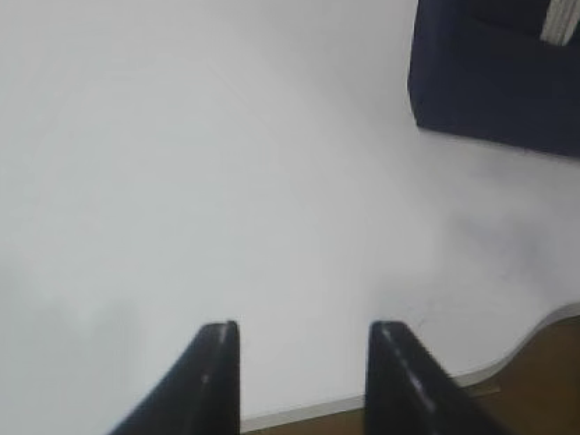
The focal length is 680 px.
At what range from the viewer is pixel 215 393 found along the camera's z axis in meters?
0.092

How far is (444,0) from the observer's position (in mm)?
360

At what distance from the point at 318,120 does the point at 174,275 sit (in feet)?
0.467

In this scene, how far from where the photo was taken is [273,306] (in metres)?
0.383

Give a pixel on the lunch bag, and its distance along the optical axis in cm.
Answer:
(541, 32), 32.6 cm

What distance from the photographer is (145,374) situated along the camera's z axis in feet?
1.199

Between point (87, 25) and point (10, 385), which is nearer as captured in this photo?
point (10, 385)

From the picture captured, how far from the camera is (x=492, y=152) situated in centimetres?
42.8

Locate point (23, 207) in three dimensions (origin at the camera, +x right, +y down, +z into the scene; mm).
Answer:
(-169, -7, 437)

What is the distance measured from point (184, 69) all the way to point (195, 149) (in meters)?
0.079

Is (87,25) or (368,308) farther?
(87,25)

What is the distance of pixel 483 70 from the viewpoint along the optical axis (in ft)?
1.193

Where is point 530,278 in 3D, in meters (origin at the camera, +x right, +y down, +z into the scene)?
(0.132, 0.033, 0.380)

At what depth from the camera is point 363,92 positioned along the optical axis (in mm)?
467

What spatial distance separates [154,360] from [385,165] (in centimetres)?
18.2

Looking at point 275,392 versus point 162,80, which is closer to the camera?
point 275,392

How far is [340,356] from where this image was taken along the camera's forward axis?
36.4 cm

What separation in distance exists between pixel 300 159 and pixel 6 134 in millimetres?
206
